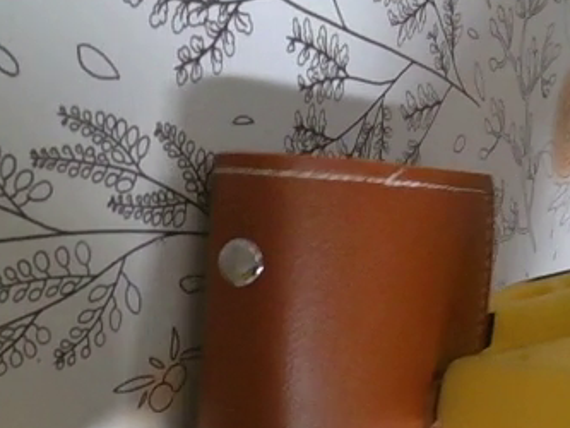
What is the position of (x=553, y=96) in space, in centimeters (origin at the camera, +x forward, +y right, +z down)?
(22.5, 8.6, -3.7)

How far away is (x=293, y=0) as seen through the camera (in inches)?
4.59

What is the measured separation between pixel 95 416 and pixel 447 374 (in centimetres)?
7.0

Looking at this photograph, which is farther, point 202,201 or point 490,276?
point 490,276

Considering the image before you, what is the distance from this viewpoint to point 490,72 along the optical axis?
184 mm

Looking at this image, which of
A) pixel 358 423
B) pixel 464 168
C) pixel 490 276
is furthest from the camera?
pixel 464 168

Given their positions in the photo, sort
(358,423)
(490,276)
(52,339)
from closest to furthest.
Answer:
(52,339) → (358,423) → (490,276)

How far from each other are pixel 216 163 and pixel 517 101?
12.9cm

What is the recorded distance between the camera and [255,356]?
99mm

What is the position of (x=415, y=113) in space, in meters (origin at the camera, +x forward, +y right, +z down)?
(0.155, 0.029, -0.022)

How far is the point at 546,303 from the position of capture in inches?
6.31

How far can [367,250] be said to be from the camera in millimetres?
111

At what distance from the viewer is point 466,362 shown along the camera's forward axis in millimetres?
128

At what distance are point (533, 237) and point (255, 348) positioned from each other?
0.16 metres

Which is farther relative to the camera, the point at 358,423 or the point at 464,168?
the point at 464,168

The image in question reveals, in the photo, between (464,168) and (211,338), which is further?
(464,168)

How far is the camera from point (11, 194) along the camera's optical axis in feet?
0.26

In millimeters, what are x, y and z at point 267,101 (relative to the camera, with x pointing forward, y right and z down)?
(114, -3, -18)

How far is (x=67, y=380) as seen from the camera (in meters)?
0.09

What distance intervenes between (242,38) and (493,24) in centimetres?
9.7

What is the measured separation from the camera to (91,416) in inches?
3.62

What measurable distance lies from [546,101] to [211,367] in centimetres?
16.1

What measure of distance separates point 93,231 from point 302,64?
0.168 feet
